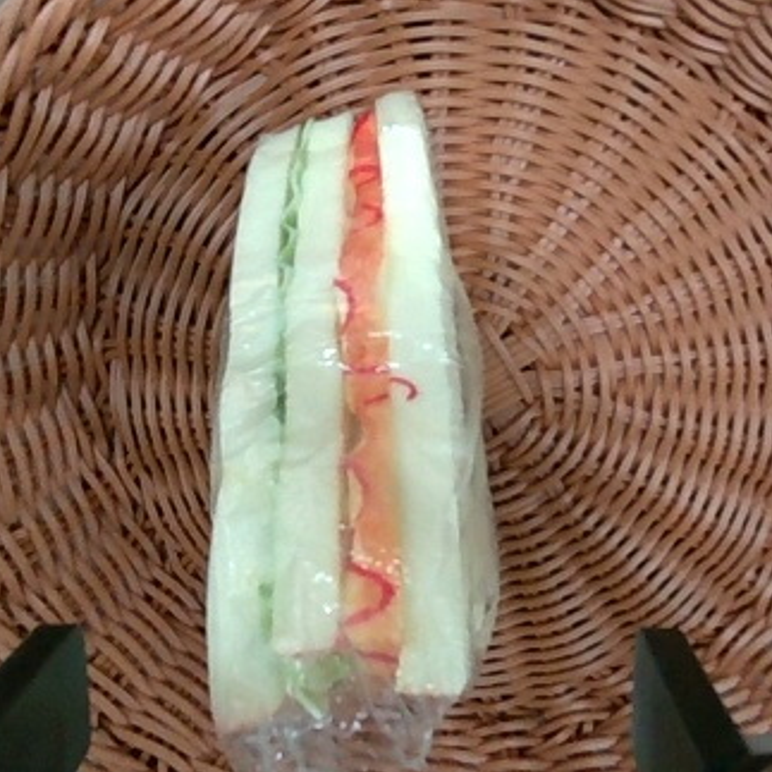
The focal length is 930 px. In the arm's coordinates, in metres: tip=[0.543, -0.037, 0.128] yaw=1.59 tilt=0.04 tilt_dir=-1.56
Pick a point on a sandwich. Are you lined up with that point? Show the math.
Sandwich: at (347, 452)
Spot straight below the gripper: (370, 632)
Error right in the image ≈ -0.006 m
Error up in the image ≈ 0.028 m
Image right, in the arm's axes = (cos(yaw), sin(yaw)) = (cos(1.59), sin(1.59)) = (-0.019, 1.000)
Image up, in the arm's axes = (-sin(yaw), cos(yaw)) = (-1.000, -0.019)
Move = error right × image right + error up × image up = -0.006 × (-0.019, 1.000) + 0.028 × (-1.000, -0.019) = (-0.028, -0.007) m
Target = tip + move = (0.543, -0.037) + (-0.028, -0.007) = (0.515, -0.044) m
Distance to move = √((-0.028)² + (-0.007)²) = 0.029 m
Lined up (within 0.02 m)? 0.029 ≥ 0.02, so no
